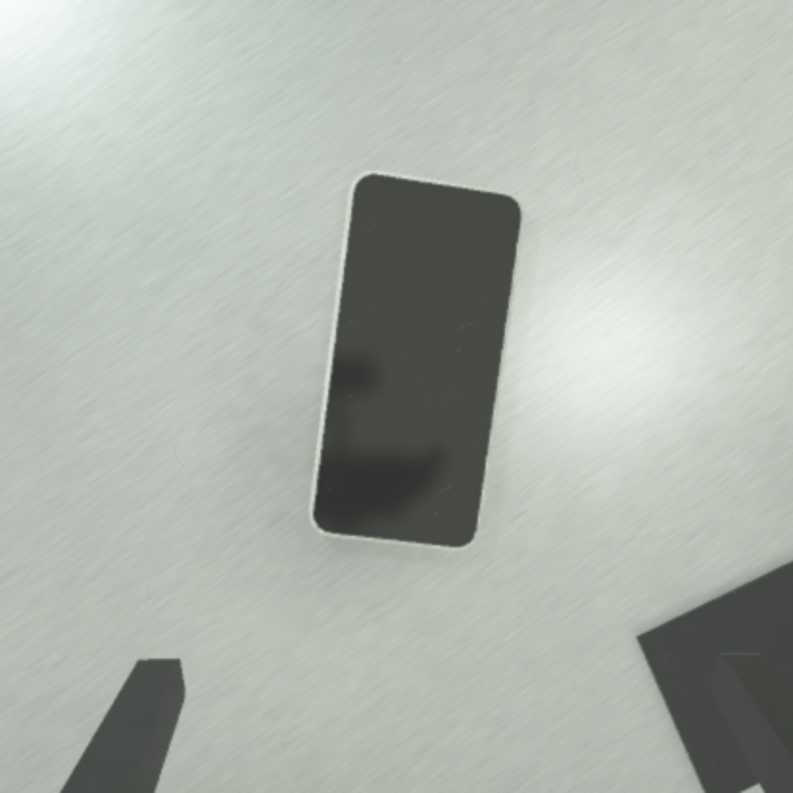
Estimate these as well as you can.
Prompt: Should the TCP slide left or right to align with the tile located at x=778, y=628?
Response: right

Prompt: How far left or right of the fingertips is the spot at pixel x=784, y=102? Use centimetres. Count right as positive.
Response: 17

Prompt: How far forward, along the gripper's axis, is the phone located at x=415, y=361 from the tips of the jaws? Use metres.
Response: 0.19

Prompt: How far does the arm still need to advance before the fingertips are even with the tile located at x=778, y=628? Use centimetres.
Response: 17

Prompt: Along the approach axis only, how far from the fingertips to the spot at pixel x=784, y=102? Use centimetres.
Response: 25

